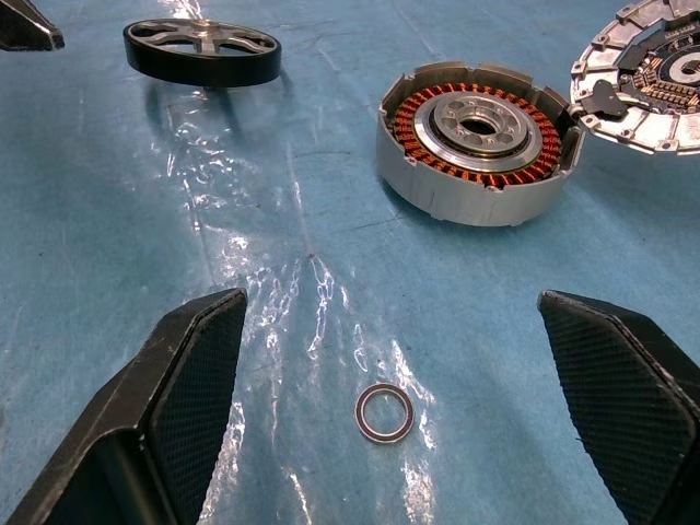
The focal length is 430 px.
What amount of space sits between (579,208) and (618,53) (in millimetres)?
75

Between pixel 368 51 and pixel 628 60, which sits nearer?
pixel 628 60

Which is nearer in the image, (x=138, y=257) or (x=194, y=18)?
(x=138, y=257)

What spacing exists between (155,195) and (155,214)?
1.3 cm

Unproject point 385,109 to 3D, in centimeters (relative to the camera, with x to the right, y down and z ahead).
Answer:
(2.0, -7.4, 20.5)

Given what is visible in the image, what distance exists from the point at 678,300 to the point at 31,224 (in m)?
0.28

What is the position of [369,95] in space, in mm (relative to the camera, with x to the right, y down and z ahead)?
(15, -101, 258)

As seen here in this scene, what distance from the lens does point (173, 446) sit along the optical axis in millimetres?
62

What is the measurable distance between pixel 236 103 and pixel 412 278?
15.1cm

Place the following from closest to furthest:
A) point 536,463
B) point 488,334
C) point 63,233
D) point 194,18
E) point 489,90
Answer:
point 536,463 → point 488,334 → point 63,233 → point 489,90 → point 194,18

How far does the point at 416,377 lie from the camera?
15.6cm

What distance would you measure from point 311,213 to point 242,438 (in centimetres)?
10.2

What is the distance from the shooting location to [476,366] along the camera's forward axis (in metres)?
0.16

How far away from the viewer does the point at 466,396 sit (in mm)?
152

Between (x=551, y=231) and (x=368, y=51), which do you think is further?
(x=368, y=51)

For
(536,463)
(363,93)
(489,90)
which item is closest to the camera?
(536,463)

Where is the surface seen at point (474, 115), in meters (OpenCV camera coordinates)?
(0.063, -0.072, 0.207)

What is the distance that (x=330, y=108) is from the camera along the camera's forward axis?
24.9 cm

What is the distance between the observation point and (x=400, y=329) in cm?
16.7

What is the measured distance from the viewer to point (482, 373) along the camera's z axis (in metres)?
0.16

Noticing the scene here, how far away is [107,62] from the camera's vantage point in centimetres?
27.2

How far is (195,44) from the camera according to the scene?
233 millimetres
